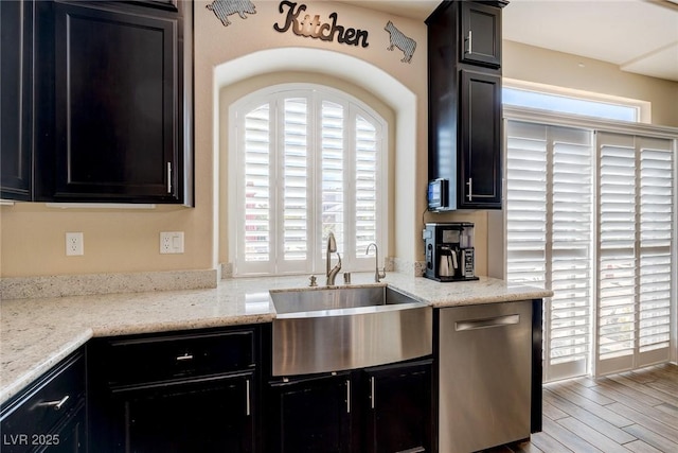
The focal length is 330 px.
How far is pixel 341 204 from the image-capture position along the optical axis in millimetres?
2572

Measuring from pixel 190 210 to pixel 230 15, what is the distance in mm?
1198

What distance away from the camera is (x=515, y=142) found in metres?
2.58

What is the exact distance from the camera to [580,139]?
9.20 feet

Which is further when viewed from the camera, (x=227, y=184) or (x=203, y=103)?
(x=227, y=184)

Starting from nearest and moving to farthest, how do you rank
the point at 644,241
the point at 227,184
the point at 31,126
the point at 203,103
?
1. the point at 31,126
2. the point at 203,103
3. the point at 227,184
4. the point at 644,241

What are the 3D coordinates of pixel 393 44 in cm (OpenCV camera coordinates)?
(38, -128, 234)

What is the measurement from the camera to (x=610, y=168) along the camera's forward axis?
2.92 meters

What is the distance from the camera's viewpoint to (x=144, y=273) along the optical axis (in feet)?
6.17

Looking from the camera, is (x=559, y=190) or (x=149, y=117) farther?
(x=559, y=190)

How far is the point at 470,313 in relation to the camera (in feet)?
5.99

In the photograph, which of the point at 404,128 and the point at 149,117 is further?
the point at 404,128

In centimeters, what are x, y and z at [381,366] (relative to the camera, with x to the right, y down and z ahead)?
(21, 70, 166)

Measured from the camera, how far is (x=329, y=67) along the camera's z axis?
7.94 ft

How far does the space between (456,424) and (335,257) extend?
4.24ft

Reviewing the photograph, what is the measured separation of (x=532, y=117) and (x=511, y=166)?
0.41 m

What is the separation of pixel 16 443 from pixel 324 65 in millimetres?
2421

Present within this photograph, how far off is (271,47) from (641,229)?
3571 millimetres

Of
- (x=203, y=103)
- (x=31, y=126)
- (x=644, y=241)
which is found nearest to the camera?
(x=31, y=126)

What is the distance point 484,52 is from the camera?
2.20 metres

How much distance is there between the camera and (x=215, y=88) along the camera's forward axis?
203 centimetres

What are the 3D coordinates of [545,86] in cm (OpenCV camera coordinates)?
(178, -121, 287)

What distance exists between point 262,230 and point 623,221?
3.15 m
